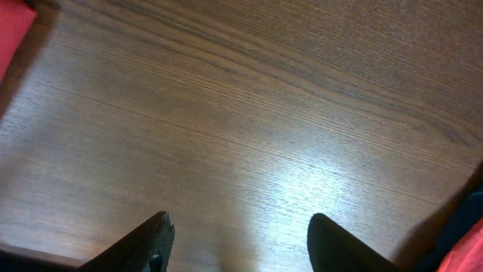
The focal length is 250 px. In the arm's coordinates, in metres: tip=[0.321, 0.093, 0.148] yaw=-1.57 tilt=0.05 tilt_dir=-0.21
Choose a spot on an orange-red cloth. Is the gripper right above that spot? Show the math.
Orange-red cloth: pixel (17, 14)
Spot straight below the gripper: (238, 110)
Error right in the image ≈ -0.184 m
Error up in the image ≈ 0.084 m
Image right, in the arm's axes = (cos(yaw), sin(yaw)) = (cos(-1.57), sin(-1.57)) = (0.001, -1.000)
Image up, in the arm's axes = (-sin(yaw), cos(yaw)) = (1.000, 0.001)
Move = error right · image right + error up · image up = -0.184 · (0.001, -1.000) + 0.084 · (1.000, 0.001) = (0.084, 0.184) m
New position = tip + move = (0.321, 0.093) + (0.084, 0.184) = (0.405, 0.277) m
Distance to move = √(0.084² + 0.184²) = 0.202 m
Lined up (within 0.02 m)? 0.202 ≥ 0.02, so no
